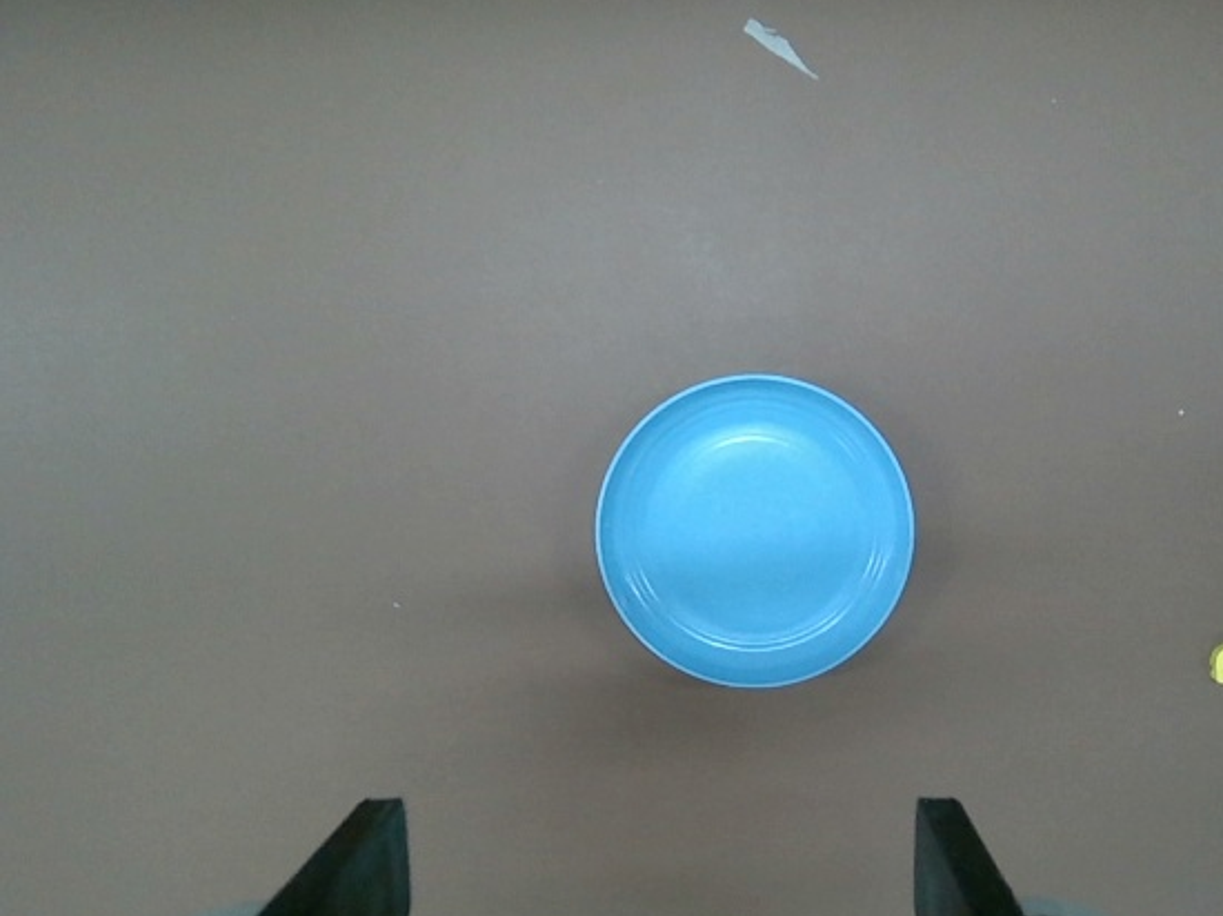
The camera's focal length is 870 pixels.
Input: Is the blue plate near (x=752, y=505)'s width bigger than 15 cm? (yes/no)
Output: Yes
